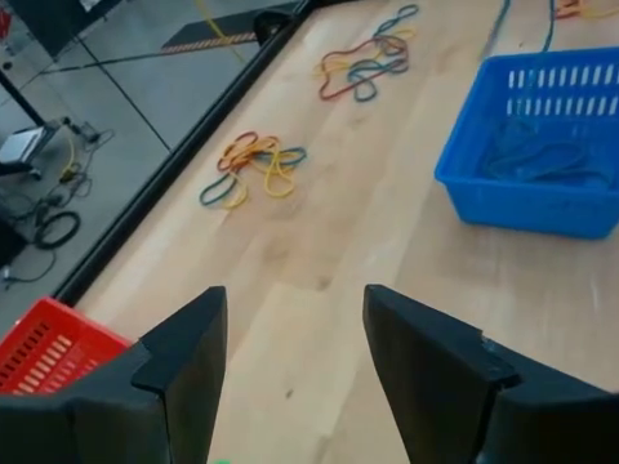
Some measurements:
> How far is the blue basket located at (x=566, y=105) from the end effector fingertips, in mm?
~355 mm
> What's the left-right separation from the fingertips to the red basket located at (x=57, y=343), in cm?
left by 19.0 cm
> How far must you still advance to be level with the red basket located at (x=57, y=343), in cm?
~22.6 cm
